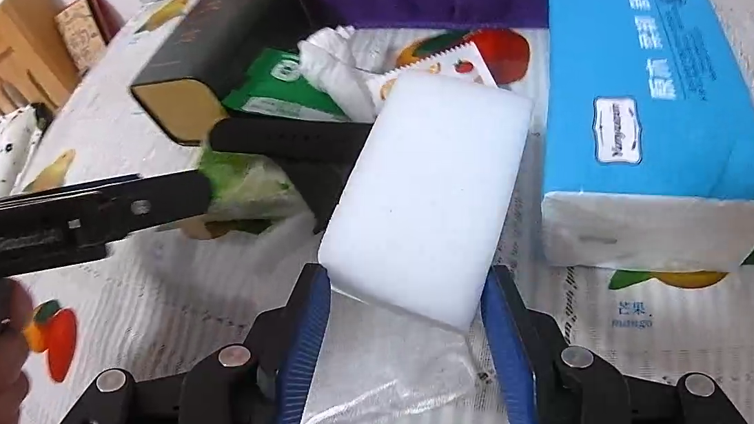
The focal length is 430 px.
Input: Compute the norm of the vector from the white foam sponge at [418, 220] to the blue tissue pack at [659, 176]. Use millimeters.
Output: roughly 76 mm
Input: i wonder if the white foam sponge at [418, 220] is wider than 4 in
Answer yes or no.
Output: no
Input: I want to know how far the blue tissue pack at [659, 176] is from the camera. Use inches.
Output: roughly 4.5 in
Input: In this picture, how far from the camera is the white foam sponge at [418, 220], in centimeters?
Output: roughly 11.8 cm
